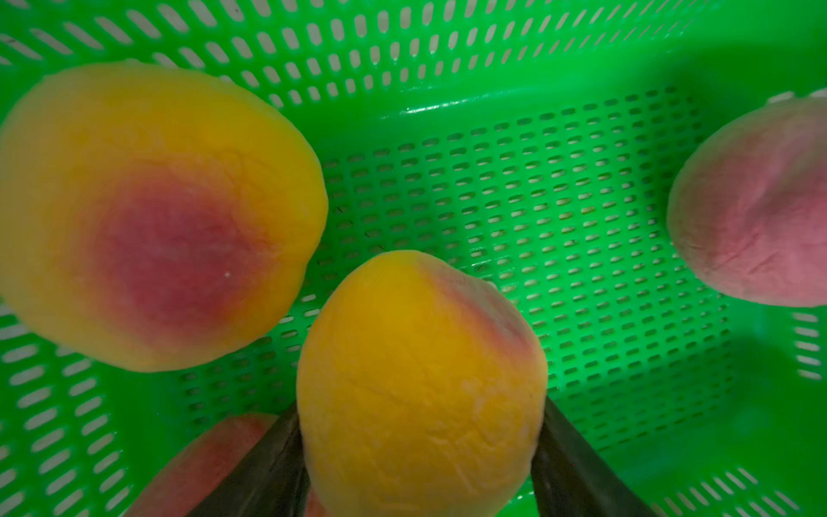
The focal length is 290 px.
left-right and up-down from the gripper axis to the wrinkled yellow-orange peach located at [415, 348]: Left 0 millimetres / up 39 millimetres
